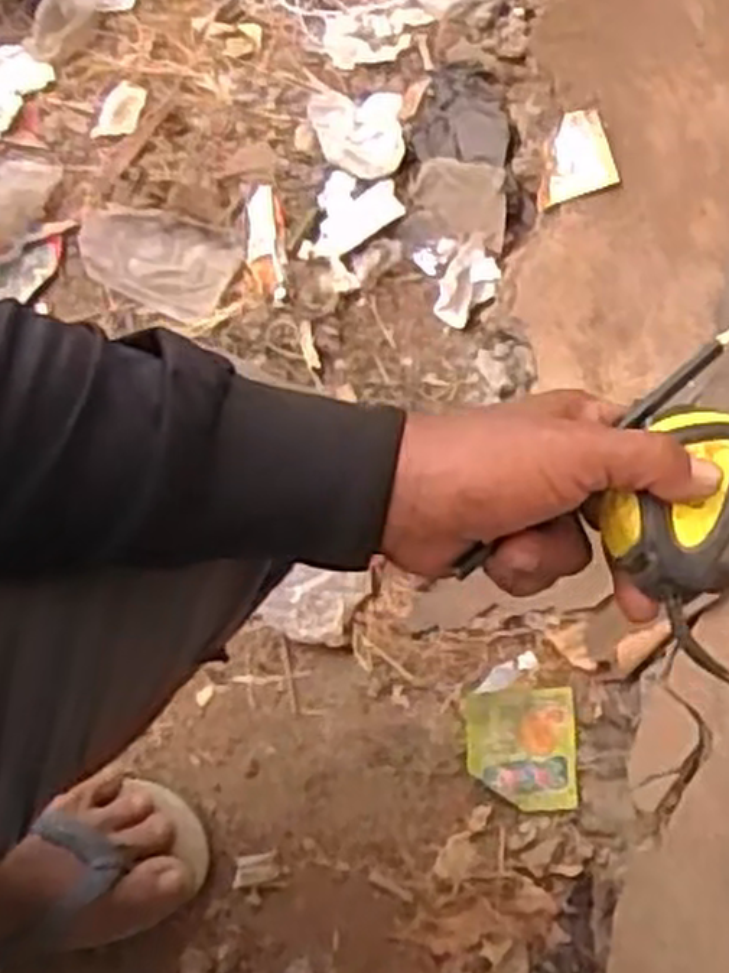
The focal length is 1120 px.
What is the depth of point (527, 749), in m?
0.749
